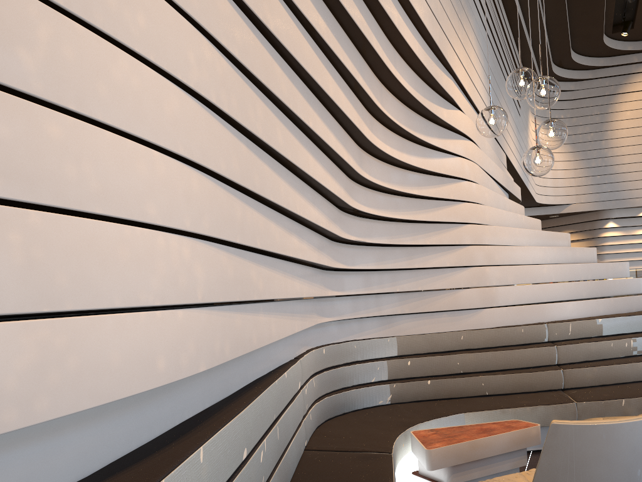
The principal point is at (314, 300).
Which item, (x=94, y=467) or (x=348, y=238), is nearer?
(x=94, y=467)

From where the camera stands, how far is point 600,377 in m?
4.58

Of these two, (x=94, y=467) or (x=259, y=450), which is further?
(x=259, y=450)

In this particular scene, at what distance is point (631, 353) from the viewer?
4920 mm

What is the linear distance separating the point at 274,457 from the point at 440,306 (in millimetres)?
2647

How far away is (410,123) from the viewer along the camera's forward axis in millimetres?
3788

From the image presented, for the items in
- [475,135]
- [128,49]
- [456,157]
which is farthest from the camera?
[475,135]

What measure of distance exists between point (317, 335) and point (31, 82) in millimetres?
3139

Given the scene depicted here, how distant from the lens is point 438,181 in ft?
14.3

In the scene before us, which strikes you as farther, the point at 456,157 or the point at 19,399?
the point at 456,157

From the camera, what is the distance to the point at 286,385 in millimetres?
2677

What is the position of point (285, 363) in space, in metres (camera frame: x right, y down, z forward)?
(-0.16, 0.34, 3.04)

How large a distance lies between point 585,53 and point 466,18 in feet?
25.9

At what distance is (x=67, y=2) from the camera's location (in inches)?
39.1

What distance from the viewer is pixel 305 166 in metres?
2.38

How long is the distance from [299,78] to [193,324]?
1291mm

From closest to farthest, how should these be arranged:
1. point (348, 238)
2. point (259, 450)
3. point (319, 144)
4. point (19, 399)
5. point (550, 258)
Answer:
point (19, 399) → point (259, 450) → point (319, 144) → point (348, 238) → point (550, 258)

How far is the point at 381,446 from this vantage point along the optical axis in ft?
10.6

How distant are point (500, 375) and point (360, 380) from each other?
1168 millimetres

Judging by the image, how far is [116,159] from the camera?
1.11 metres

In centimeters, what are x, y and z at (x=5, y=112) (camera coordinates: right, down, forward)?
(-48, -29, 87)

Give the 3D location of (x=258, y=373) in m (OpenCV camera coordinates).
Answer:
(-0.25, 0.33, 2.51)

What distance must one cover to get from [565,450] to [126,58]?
1.88 meters
